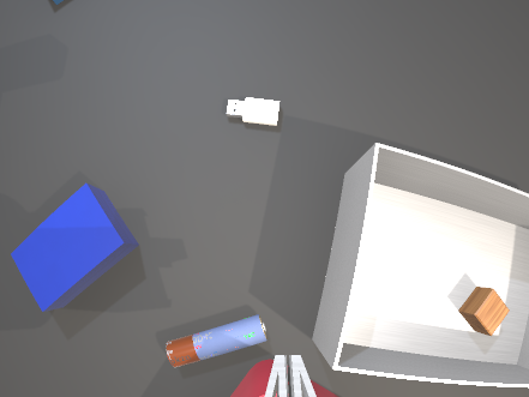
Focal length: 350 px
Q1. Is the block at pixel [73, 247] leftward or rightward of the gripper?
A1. I'm going with left.

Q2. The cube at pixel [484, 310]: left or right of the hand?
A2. The answer is right.

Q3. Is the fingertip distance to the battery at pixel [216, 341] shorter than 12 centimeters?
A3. Yes.

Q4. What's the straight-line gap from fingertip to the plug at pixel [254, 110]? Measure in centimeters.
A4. I'd put it at 17 centimeters.

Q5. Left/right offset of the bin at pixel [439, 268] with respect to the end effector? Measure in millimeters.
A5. 118 millimeters to the right to line up with the bin at pixel [439, 268].

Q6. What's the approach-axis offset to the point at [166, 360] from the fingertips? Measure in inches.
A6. Roughly 3 inches ahead of the tips.

